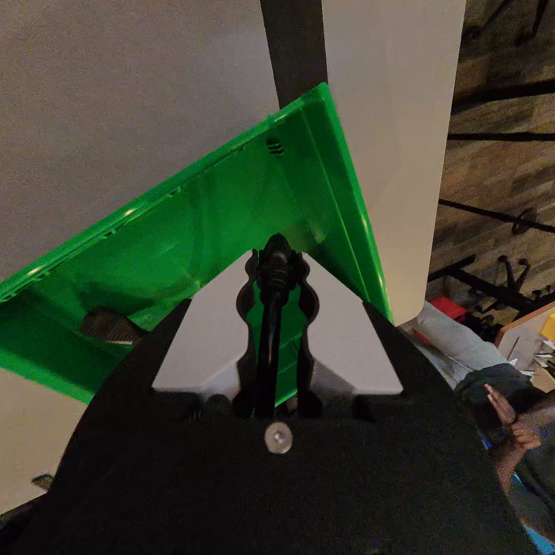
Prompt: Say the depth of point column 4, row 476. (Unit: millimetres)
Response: 298

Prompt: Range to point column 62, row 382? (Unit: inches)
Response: 8.1

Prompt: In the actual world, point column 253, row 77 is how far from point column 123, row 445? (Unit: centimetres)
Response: 24.1

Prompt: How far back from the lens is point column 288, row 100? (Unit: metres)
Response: 0.202

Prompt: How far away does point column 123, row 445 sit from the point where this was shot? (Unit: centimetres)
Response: 5.1

